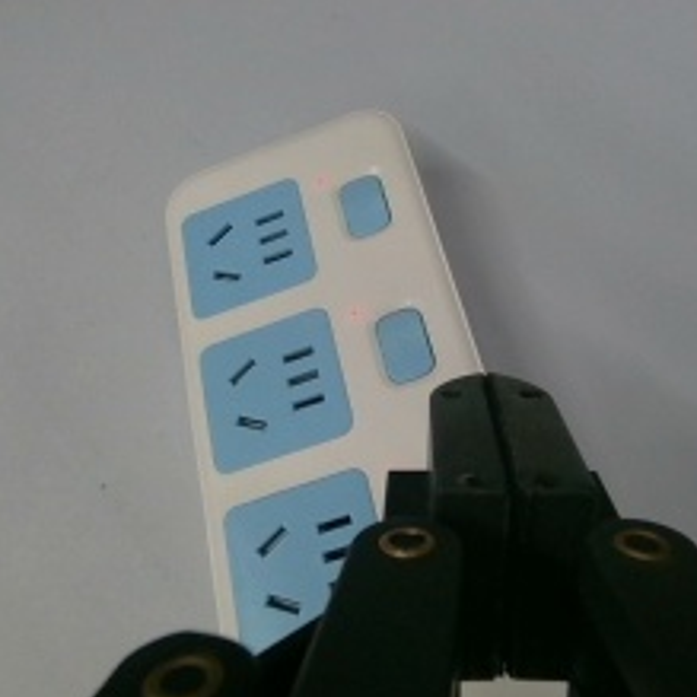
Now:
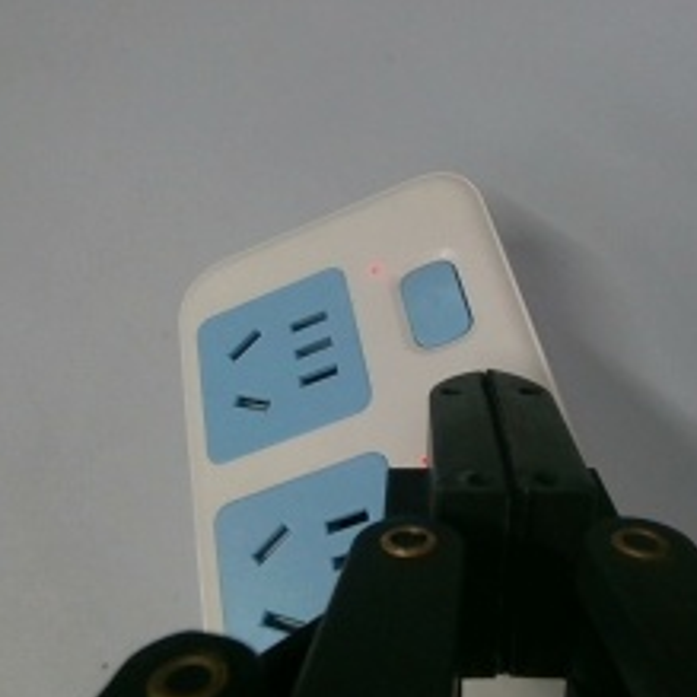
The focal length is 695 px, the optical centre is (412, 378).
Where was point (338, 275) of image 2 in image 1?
[292, 184]
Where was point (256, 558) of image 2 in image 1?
[231, 382]
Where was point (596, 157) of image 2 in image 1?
[494, 107]
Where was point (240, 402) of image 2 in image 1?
[217, 276]
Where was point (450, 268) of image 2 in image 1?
[376, 182]
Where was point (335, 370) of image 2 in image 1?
[290, 253]
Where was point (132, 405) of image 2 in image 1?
[117, 292]
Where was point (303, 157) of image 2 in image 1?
[261, 94]
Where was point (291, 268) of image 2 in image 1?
[255, 179]
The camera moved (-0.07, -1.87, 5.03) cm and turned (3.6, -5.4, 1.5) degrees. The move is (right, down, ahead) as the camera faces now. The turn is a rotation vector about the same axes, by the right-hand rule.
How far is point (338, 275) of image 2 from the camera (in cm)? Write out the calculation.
Same point in image 1: (292, 184)
Lens distortion: small
With the camera's turn undone = (292, 184) rotated by (-3.6, 5.4, -1.5) degrees = (356, 235)
Disparity in y = 235 − 275 = -40 px
Pixels from centre = 235 − 378 = -143 px
Depth = (focal length × move down − pixels from centre × move ahead) ÷ disparity = (695 × (-1.87) − (-143) × 5.03) ÷ (-40) = (-1299.65 − (-719.29)) ÷ (-40) = -580.36 ÷ (-40) = 14.5 cm
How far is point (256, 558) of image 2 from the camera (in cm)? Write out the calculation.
Same point in image 1: (231, 382)
Lens distortion: small
With the camera's turn undone = (231, 382) rotated by (-3.6, 5.4, -1.5) degrees = (300, 429)
Disparity in y = 429 − 558 = -129 px
Pixels from centre = 429 − 378 = 51 px
Depth = (focal length × move down − pixels from centre × move ahead) ÷ disparity = (695 × (-1.87) − 51 × 5.03) ÷ (-129) = (-1299.65 − 256.53) ÷ (-129) = -1556.18 ÷ (-129) = 12.1 cm
